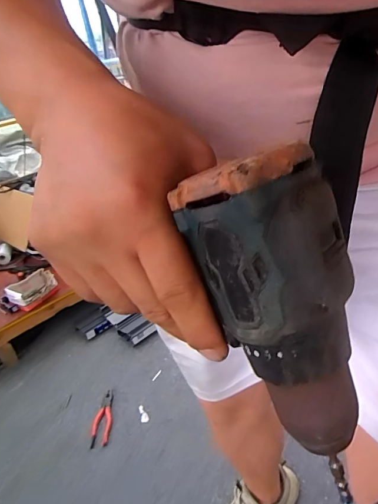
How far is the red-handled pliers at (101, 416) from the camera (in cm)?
111.2
